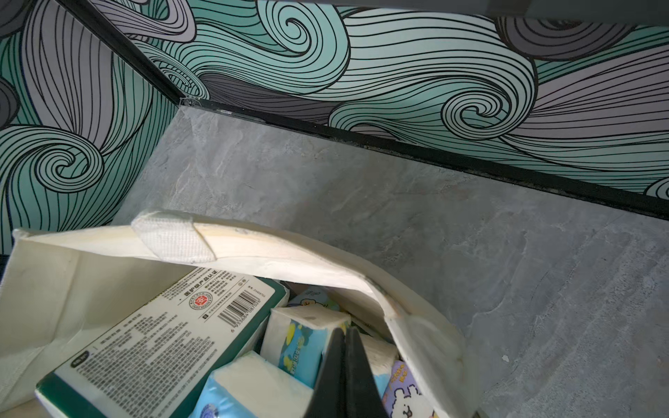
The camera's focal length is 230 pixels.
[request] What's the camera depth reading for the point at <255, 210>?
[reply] 47.0 centimetres
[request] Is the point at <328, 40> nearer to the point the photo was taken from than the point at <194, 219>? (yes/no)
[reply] no
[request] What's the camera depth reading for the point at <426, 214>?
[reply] 41.2 centimetres
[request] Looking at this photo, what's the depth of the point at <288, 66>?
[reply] 42.8 centimetres
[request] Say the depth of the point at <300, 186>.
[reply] 47.0 centimetres
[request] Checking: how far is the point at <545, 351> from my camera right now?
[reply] 32.3 centimetres
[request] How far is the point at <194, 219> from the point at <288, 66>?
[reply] 38.6 centimetres
